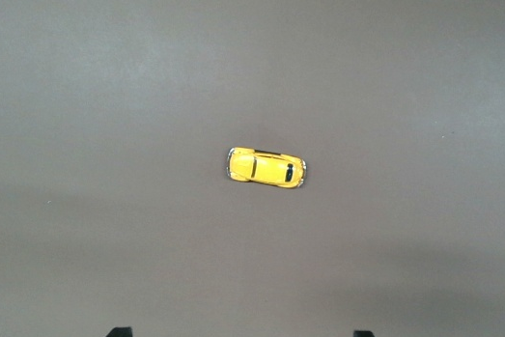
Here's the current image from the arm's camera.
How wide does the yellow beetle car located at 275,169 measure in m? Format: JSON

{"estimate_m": 0.044}

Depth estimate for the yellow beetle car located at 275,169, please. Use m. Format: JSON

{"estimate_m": 0.519}

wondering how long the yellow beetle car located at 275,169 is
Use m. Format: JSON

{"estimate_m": 0.111}

